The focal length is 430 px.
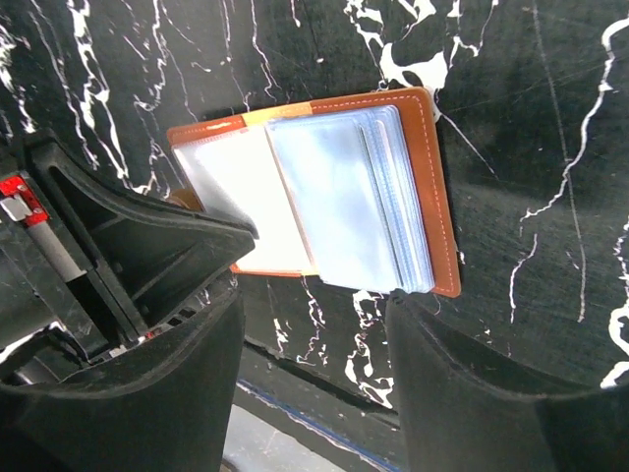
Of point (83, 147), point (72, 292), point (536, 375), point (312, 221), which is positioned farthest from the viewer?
point (83, 147)

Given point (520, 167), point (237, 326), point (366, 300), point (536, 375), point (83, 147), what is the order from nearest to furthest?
point (536, 375)
point (237, 326)
point (520, 167)
point (366, 300)
point (83, 147)

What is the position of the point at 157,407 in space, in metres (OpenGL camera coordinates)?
(-0.026, -0.029, -0.070)

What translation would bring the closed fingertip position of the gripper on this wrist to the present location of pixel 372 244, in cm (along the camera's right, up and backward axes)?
(2.9, 1.7, -5.9)

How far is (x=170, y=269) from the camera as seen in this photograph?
225 millimetres

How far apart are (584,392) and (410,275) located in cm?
16.6

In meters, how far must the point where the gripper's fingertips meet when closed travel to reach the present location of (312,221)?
0.078

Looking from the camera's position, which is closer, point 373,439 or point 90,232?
point 90,232

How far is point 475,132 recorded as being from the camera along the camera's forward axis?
0.166 metres

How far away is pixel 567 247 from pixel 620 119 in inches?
2.14

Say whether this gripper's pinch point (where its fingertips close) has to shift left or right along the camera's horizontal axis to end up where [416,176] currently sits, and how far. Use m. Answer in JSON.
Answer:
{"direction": "right", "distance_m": 0.044}

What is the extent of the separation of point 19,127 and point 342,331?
356mm

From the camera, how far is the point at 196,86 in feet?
0.781

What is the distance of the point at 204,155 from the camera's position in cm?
24.4

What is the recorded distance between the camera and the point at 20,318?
183 millimetres

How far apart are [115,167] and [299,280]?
0.179 metres

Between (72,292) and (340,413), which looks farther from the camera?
(340,413)

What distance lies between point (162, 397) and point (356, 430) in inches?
13.24

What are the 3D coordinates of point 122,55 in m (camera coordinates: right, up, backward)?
(-0.116, 0.109, -0.258)

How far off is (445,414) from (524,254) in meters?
0.126

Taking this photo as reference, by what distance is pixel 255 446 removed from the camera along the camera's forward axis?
544 millimetres

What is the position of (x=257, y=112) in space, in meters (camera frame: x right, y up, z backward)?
(-0.029, 0.062, -0.217)

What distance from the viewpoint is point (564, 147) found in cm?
15.1

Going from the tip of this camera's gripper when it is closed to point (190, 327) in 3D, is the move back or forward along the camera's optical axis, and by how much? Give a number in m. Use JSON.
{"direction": "back", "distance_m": 0.046}

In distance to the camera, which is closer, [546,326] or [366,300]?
[546,326]

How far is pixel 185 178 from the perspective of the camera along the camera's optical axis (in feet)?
0.965

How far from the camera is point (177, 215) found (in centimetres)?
22.5
